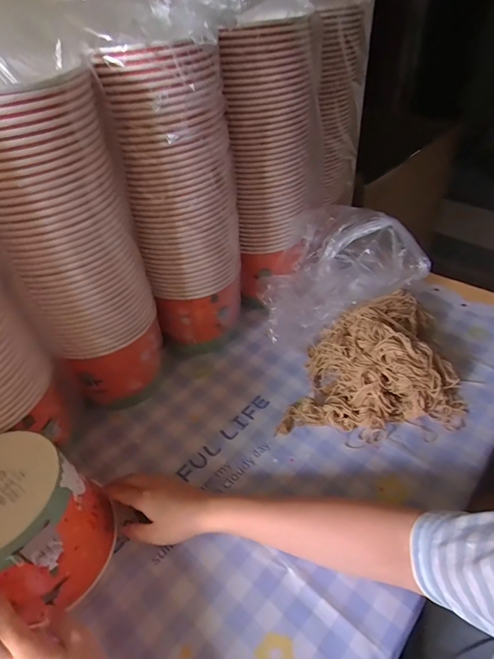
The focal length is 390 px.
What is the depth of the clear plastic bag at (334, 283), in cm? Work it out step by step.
Endpoints: (267, 325), (412, 236)
Real size ~ 29.3 cm
Size in pixels = sqrt((412 - 267)**2 + (325 - 236)**2) = 170 px
Distance from the camera = focal length * real size / size in pixels = 390 * 29.3 / 170 = 67.2 cm
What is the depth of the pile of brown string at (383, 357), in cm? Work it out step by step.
Endpoints: (285, 413), (467, 413)
Real size ~ 27.2 cm
Size in pixels = 467 - 285 = 182 px
Distance from the camera = focal length * real size / size in pixels = 390 * 27.2 / 182 = 58.3 cm
